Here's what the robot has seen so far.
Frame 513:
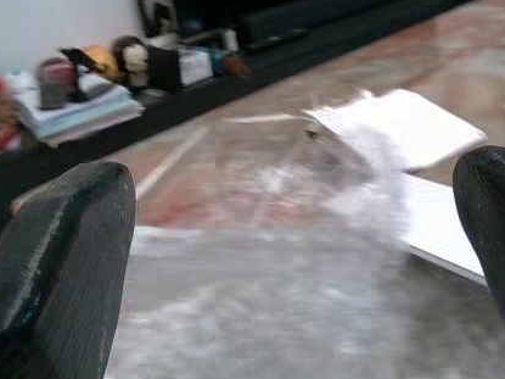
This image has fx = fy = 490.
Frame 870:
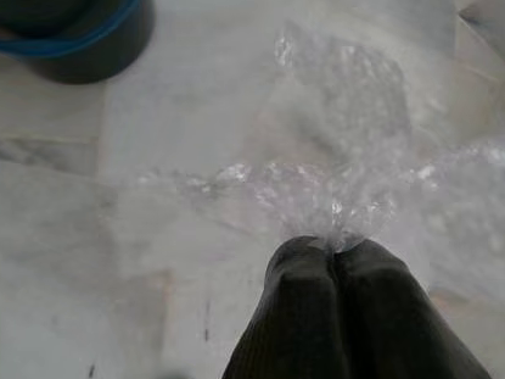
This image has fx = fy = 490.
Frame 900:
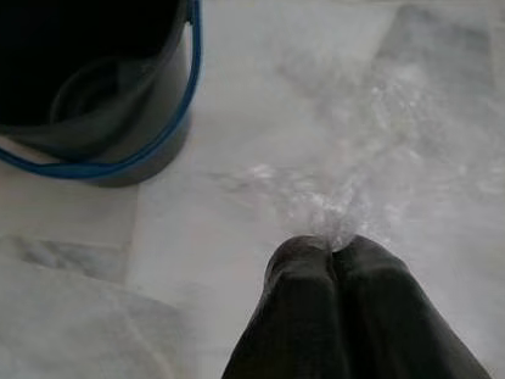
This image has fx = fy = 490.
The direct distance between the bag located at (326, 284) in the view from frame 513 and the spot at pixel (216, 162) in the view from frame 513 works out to 204 millimetres.
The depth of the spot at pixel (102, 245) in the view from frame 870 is 694 millimetres.
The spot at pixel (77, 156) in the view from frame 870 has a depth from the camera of 719 millimetres.
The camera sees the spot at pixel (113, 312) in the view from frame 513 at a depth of 85 millimetres.
